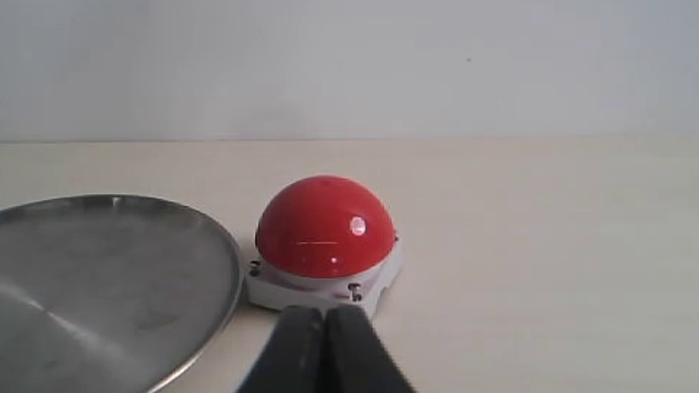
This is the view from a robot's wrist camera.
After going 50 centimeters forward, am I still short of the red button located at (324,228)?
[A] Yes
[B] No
B
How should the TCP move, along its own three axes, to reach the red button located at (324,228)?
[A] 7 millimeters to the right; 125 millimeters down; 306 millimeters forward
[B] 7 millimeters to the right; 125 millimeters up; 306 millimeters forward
A
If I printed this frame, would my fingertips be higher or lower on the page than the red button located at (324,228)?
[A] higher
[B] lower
B
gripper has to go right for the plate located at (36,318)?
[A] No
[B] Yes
A
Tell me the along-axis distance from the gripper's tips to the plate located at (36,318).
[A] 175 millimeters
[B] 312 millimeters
B
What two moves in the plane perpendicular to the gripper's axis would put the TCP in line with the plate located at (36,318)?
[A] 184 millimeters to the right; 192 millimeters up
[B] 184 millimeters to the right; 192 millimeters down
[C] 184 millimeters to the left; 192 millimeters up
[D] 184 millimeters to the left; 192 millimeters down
D
